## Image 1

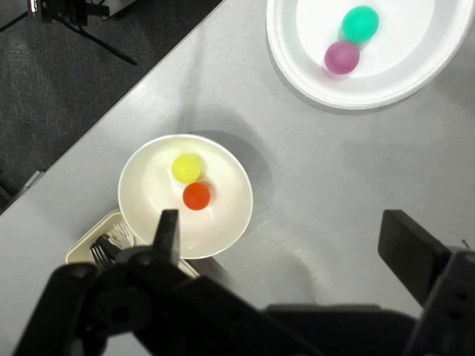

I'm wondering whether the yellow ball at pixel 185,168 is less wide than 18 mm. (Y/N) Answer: N
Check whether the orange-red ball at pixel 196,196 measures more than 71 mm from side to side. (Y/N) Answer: N
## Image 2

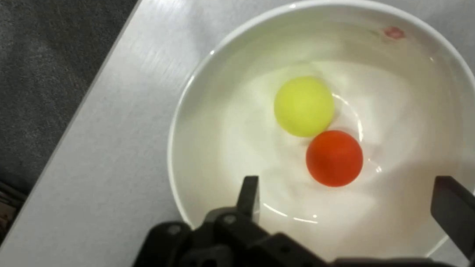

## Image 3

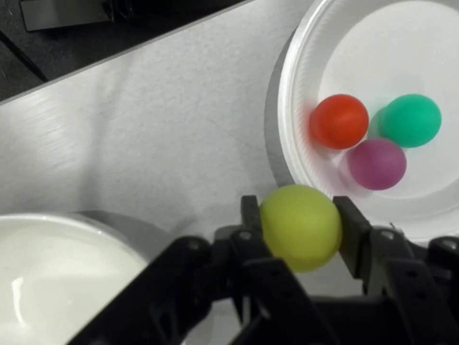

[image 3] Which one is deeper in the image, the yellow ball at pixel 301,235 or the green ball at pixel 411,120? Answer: green ball
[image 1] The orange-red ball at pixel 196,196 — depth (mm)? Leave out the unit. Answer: 512
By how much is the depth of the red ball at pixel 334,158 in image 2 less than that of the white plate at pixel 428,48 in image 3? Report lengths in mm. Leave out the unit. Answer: 60
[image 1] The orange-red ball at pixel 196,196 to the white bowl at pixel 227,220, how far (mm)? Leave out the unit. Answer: 56
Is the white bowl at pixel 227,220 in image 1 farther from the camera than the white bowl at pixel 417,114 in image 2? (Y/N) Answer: Y
